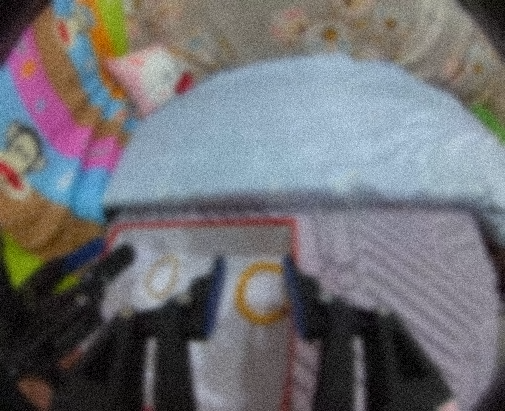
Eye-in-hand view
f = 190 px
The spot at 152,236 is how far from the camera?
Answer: about 21.8 cm
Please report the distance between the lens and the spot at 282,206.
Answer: about 24.9 cm
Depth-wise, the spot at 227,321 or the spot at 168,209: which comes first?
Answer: the spot at 227,321
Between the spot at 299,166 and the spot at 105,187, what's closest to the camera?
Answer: the spot at 299,166
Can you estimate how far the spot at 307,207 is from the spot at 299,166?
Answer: about 5.4 cm
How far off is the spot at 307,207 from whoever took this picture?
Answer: about 24.3 cm
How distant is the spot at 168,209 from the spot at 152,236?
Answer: about 9.1 cm
